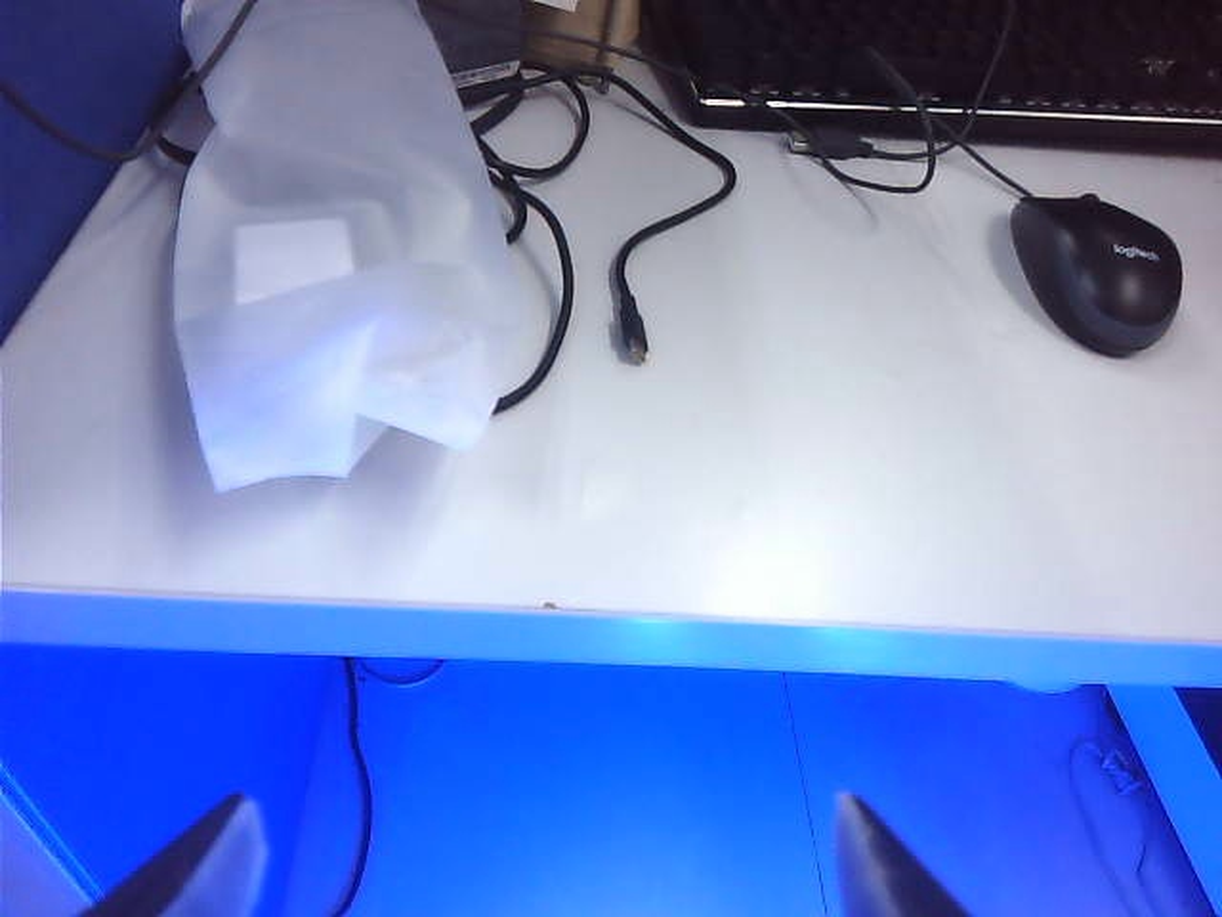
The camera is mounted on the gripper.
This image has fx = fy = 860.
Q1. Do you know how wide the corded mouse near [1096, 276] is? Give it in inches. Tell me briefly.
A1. It's about 2.4 inches across.

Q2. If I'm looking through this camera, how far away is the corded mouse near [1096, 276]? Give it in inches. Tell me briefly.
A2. Roughly 14.2 inches from the viewpoint.

